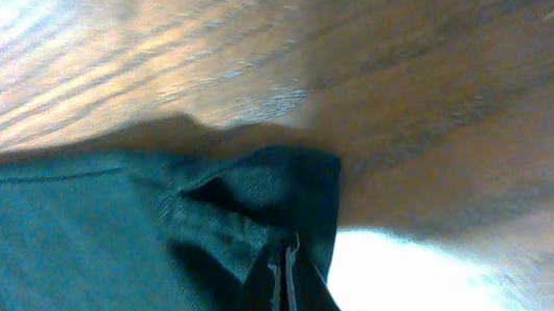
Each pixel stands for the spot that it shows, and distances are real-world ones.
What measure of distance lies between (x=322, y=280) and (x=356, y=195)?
0.032m

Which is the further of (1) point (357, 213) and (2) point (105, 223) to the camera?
(2) point (105, 223)

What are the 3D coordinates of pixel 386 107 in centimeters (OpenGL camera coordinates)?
(2.8, 1.2, -8.5)

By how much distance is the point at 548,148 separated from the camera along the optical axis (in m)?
0.076

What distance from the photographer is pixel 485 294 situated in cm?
9.3

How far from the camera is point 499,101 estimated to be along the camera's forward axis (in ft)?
0.249

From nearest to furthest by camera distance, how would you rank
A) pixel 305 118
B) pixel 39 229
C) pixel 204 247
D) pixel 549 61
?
pixel 549 61
pixel 305 118
pixel 204 247
pixel 39 229

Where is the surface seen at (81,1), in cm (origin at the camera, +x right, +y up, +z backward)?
(-6.3, 4.9, -10.6)

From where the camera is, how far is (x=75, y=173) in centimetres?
13.1

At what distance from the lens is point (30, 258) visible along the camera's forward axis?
0.159m

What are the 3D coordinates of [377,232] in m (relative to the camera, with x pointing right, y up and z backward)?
(0.029, -0.022, -0.098)

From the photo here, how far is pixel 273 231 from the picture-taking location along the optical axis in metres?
0.102

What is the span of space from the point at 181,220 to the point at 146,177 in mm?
19

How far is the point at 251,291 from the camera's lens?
67 mm

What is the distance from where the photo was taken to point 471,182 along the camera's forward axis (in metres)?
0.084

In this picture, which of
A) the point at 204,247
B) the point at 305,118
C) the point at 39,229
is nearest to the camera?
the point at 305,118

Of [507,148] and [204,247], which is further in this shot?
[204,247]

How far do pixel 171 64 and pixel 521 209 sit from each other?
0.104m

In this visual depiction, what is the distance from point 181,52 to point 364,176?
65 millimetres

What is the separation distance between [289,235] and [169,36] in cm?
6.9

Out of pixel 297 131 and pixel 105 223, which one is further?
pixel 105 223

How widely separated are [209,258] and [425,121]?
8.4cm

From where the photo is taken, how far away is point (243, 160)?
0.339ft
